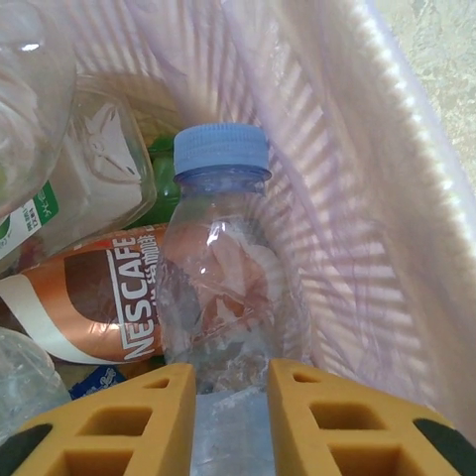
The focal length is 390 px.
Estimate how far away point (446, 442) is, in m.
0.06
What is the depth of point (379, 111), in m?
0.07
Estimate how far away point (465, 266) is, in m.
0.06
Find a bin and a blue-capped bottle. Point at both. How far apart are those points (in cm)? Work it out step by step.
Bin: at (404, 292), depth ≈ 8.1 cm
Blue-capped bottle: at (221, 285), depth ≈ 10.8 cm
Offset in the image plane ≈ 3.9 cm
Depth offset = 10.8 − 8.1 = 2.7 cm
Distance = √(offset in the image plane² + depth offset²) = √(3.9² + 2.7²) = 4.7 cm
